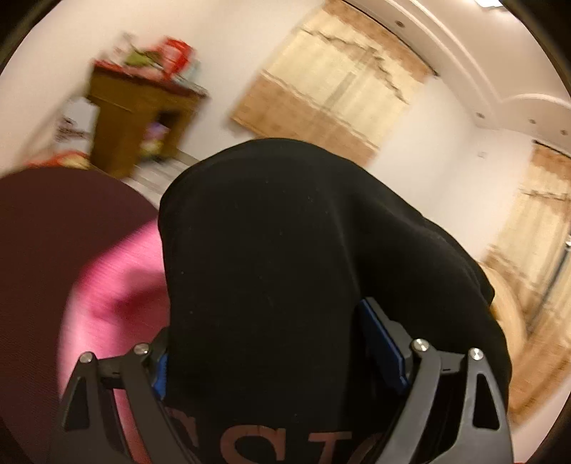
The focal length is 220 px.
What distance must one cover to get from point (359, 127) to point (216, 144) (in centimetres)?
140.6

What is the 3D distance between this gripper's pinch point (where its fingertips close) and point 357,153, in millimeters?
2139

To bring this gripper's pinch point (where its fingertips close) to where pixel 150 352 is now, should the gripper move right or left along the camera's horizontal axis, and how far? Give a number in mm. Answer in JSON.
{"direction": "left", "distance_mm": 51}

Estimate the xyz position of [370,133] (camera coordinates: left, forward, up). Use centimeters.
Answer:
(-88.4, 181.3, 108.0)

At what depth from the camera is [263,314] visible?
0.08m

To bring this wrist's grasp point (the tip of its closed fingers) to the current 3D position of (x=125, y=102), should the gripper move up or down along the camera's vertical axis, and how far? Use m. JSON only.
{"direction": "up", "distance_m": 0.825}

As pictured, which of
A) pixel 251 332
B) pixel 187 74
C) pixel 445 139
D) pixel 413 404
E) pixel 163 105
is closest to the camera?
pixel 413 404

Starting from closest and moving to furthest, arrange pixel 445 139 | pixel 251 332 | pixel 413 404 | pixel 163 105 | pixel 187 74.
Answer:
1. pixel 413 404
2. pixel 251 332
3. pixel 163 105
4. pixel 187 74
5. pixel 445 139

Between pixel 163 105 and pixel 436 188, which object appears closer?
pixel 163 105

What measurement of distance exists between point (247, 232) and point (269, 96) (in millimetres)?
2063

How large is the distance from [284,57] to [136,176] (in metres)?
1.68

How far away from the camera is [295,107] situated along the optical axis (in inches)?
67.47

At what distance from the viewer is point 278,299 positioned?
8.4 centimetres

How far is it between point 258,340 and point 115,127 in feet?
4.61

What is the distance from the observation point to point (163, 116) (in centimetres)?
142.4

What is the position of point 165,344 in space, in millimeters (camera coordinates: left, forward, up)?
(48, 75, -42)

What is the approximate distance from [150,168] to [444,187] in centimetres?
310.3

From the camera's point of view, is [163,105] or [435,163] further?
[435,163]

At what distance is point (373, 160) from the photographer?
6.403 ft

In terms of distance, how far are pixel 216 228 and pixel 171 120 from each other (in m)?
1.95

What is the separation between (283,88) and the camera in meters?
1.63

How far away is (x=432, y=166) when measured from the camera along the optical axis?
75.85 inches

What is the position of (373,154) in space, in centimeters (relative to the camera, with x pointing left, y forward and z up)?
(-93.0, 190.8, 89.8)

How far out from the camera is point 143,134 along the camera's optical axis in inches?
44.53

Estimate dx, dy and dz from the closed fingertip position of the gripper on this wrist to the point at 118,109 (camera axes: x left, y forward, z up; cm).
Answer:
(91.7, 66.2, 79.1)

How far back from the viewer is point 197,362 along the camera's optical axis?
71 millimetres

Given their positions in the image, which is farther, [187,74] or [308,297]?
[187,74]
